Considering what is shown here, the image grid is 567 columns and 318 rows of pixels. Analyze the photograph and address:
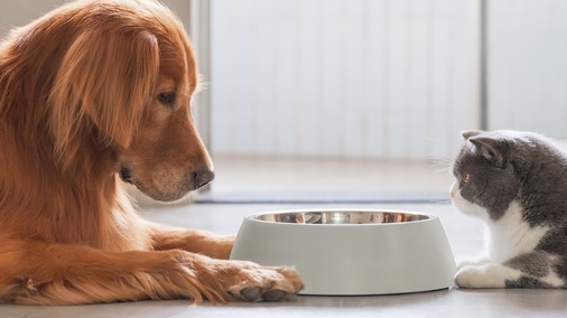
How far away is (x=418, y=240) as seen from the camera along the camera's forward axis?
80.8 inches

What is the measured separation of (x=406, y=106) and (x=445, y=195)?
2.03m

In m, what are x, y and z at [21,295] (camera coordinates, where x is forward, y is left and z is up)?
(1.96, 0.49, -0.25)

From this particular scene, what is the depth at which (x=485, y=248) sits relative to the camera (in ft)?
7.68

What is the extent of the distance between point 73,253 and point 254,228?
1.17 feet

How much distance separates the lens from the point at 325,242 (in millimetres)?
2008

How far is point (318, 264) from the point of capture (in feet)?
6.63

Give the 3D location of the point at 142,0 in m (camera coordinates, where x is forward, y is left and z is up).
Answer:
(2.22, 0.30, 0.34)

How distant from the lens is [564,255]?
2.10 metres

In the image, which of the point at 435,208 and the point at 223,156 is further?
the point at 223,156

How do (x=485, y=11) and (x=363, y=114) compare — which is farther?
(x=363, y=114)

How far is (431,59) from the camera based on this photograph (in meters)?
6.08

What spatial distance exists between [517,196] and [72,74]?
0.94 m

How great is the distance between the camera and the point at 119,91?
2055 millimetres

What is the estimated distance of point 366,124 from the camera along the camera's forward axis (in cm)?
619

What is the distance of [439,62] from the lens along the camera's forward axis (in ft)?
19.9

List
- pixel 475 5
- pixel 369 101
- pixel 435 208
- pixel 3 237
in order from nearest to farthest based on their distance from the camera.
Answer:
1. pixel 3 237
2. pixel 435 208
3. pixel 475 5
4. pixel 369 101

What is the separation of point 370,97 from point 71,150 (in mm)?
4199

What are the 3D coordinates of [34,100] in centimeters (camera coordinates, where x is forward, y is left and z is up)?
(213, 50, 12)

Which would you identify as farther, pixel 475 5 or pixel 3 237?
pixel 475 5

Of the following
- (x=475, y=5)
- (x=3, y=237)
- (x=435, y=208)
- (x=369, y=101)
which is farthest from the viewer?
(x=369, y=101)

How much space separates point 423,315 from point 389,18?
442cm

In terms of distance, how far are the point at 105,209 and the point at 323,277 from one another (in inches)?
19.3
